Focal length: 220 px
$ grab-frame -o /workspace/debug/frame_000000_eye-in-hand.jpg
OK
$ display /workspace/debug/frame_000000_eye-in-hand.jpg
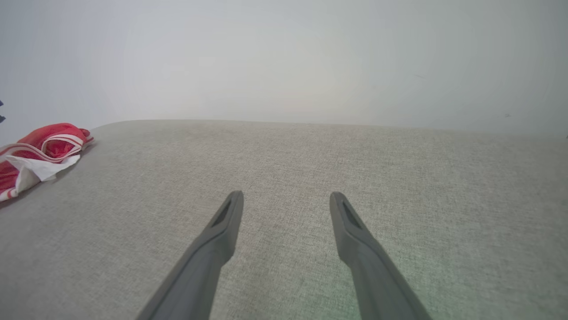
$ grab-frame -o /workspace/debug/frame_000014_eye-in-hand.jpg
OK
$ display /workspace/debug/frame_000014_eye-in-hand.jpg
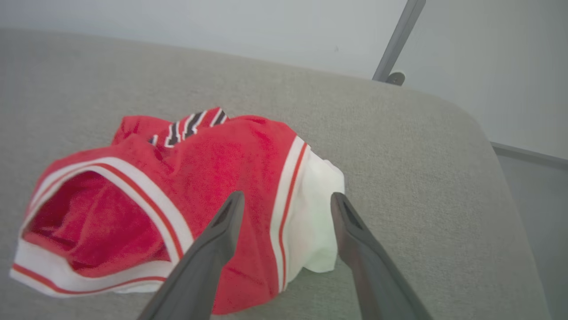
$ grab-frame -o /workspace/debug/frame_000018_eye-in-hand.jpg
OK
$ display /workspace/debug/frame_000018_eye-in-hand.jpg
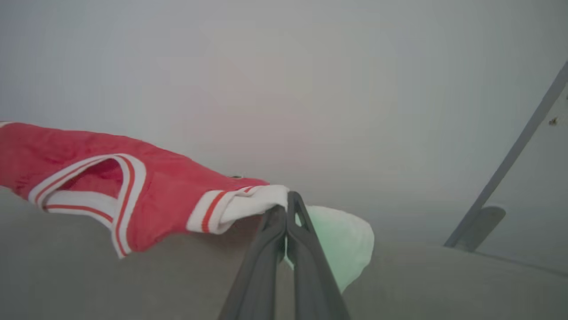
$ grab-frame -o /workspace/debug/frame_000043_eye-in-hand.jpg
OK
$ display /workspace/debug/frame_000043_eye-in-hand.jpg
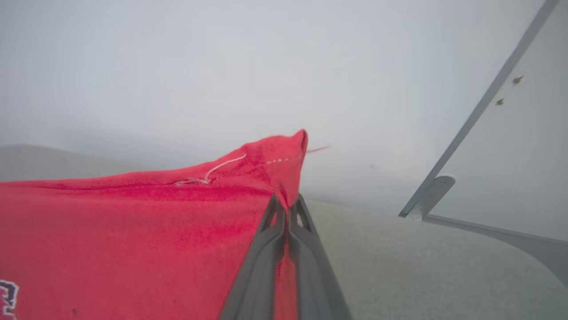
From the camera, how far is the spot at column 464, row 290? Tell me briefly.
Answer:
238 mm.
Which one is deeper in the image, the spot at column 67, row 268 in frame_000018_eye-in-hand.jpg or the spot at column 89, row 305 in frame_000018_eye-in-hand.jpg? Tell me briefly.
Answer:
The spot at column 67, row 268 in frame_000018_eye-in-hand.jpg, I'd say.
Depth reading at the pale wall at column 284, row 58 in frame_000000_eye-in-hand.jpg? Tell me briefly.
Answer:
Around 414 mm.
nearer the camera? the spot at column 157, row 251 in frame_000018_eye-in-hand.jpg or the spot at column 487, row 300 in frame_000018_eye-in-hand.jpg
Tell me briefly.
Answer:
The spot at column 487, row 300 in frame_000018_eye-in-hand.jpg, I think.
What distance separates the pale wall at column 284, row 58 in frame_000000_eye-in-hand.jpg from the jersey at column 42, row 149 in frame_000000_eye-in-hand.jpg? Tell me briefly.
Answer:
Close to 401 mm.
